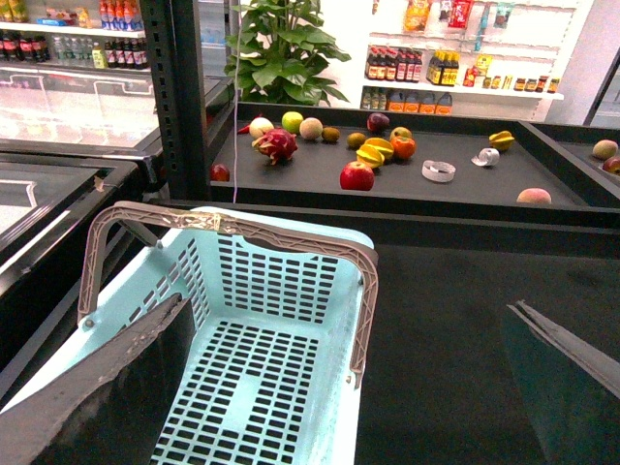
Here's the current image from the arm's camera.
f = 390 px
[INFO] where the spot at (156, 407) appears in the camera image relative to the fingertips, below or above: below
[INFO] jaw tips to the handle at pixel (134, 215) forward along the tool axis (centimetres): 25.8
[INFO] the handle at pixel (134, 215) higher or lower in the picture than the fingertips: higher
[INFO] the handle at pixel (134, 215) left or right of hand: left
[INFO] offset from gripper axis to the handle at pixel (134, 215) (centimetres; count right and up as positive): [-17.9, -10.0]
